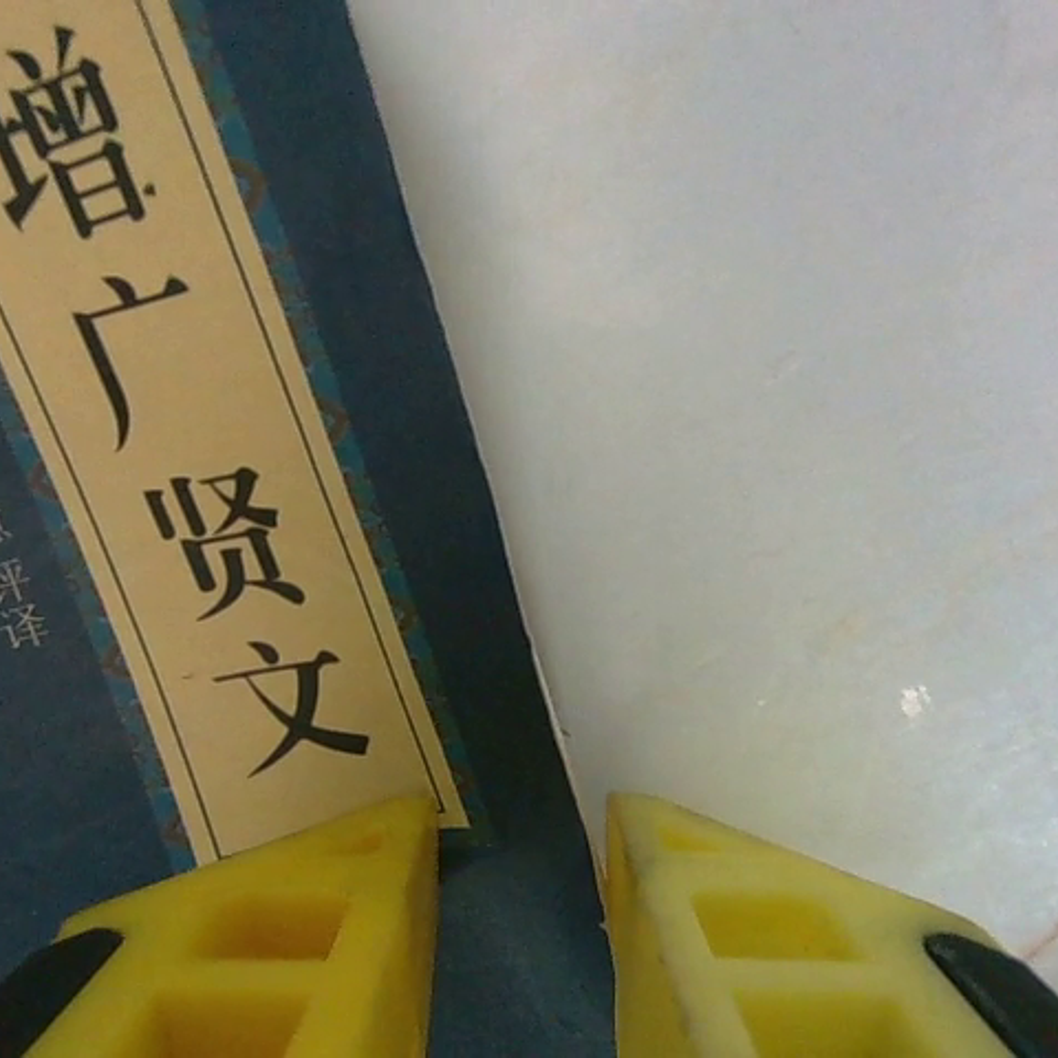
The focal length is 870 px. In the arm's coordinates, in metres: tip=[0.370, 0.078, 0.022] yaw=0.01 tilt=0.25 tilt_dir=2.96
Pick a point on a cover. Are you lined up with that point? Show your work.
Cover: pixel (142, 441)
Going straight down, the gripper lands at: (521, 839)
Gap right in the image ≈ -0.033 m
Gap up in the image ≈ 0.044 m
Image right, in the arm's axes = (cos(yaw), sin(yaw)) = (cos(0.01), sin(0.01)) = (1.000, 0.010)
Image up, in the arm's axes = (-sin(yaw), cos(yaw)) = (-0.010, 1.000)
Move = gap right * image right + gap up * image up = -0.033 * (1.000, 0.010) + 0.044 * (-0.010, 1.000) = (-0.033, 0.044) m
Target = tip + move = (0.370, 0.078) + (-0.033, 0.044) = (0.337, 0.122) m
Distance to move = sqrt((-0.033)^2 + 0.044^2) = 0.055 m
Lined up (within 0.02 m)? 0.055 >= 0.02, so no
